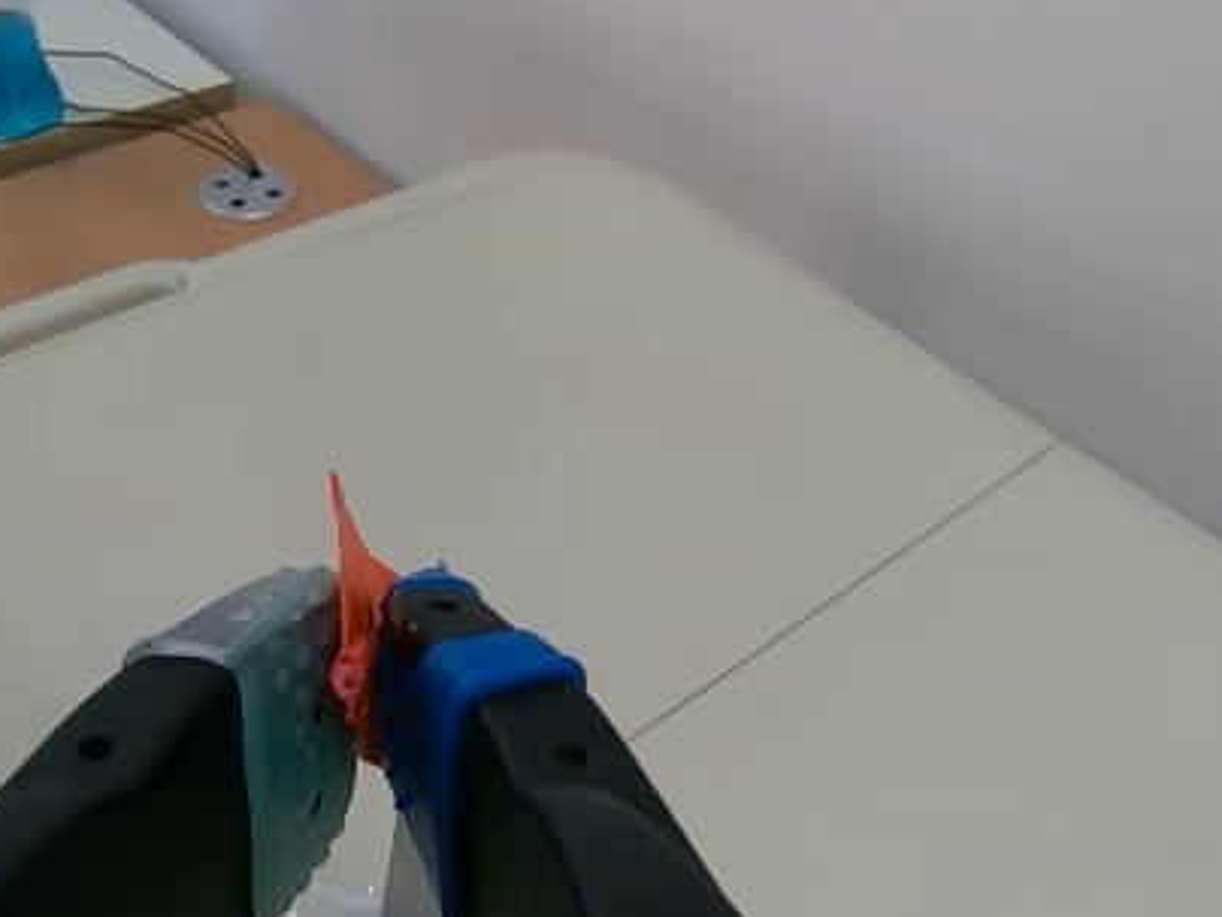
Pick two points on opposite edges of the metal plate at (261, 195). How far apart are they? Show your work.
Physical size ≈ 7.1 cm
Opposite edges: (201, 192), (294, 192)
Apparent size = 294 - 201 = 93 px
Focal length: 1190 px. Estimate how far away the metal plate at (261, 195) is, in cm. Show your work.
Distance = focal length × physical size / apparent size = 1190 × 7.1 / 93 = 90.8 cm
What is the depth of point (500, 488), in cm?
40.4
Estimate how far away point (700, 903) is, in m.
0.07
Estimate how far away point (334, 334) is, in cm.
45.0
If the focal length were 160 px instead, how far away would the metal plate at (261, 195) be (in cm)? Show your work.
Distance = focal length × physical size / apparent size = 160 × 7.1 / 93 = 12.2 cm
